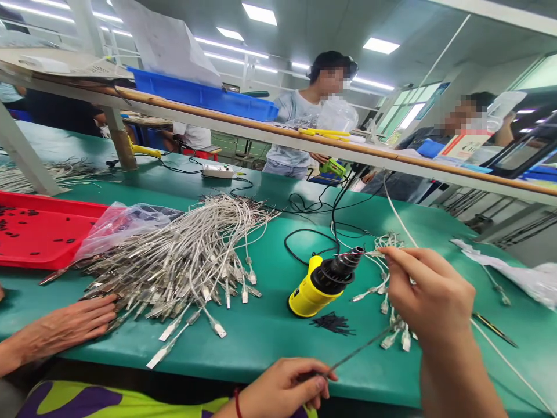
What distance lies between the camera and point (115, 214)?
1.708 ft

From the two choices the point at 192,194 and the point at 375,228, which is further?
the point at 375,228

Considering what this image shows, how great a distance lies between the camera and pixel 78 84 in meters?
0.382

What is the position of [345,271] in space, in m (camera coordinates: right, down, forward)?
(0.114, 0.141, 0.311)

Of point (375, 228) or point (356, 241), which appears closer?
point (356, 241)

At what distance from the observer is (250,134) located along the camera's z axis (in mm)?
432

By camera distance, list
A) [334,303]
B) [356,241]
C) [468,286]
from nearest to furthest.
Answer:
[468,286]
[334,303]
[356,241]

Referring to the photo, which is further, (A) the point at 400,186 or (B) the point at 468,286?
(A) the point at 400,186

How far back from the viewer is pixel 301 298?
1.267ft

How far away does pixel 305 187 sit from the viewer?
1.459 meters

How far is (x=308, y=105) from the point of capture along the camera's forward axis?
1.015 meters

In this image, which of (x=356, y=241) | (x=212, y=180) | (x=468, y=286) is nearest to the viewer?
(x=468, y=286)

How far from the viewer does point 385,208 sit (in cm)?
142.8

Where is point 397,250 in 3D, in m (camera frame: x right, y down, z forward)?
(0.152, 0.070, 0.232)

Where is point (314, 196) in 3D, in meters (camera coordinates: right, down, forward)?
(0.272, -0.122, 1.397)

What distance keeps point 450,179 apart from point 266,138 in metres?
0.497

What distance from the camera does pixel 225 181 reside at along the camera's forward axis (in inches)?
40.54

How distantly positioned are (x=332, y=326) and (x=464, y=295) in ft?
1.153

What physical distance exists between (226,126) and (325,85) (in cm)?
86.9

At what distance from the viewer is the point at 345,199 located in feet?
4.411

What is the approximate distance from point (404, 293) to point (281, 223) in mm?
597

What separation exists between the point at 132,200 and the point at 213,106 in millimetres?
576

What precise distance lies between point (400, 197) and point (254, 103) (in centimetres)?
145.6
